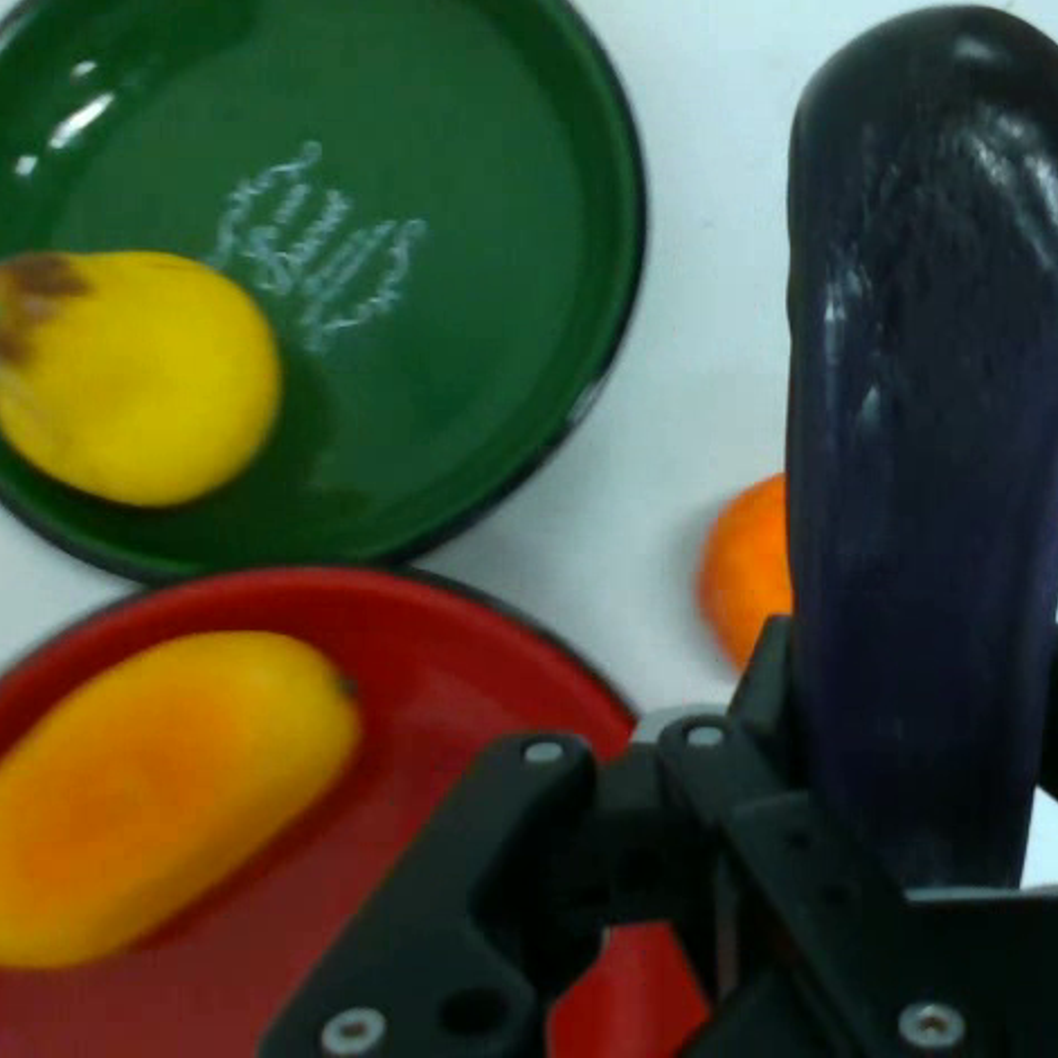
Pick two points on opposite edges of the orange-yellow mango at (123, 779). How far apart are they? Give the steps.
Actual size ≈ 6.3 cm
Edge pixels: (63, 697), (206, 891)
Apparent size = √((206 - 63)² + (891 - 697)²) = 241 px
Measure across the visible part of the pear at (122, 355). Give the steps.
Actual size ≈ 6.3 cm
Edge pixels: (122, 253), (122, 505)
Apparent size = 505 - 253 = 252 px
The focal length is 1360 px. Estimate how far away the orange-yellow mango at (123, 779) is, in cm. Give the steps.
Depth = focal length · actual size / apparent size = 1360 · 6.3 / 241 = 35.6 cm
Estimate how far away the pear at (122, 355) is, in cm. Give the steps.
Depth = focal length · actual size / apparent size = 1360 · 6.3 / 252 = 34.0 cm
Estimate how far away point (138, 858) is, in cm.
35.0
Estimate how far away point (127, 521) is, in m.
0.371
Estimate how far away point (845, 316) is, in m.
0.140
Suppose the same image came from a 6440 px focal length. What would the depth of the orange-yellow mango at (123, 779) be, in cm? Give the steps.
Depth = focal length · actual size / apparent size = 6440 · 6.3 / 241 = 168.3 cm
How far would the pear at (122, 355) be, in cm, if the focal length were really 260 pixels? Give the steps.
Depth = focal length · actual size / apparent size = 260 · 6.3 / 252 = 6.5 cm
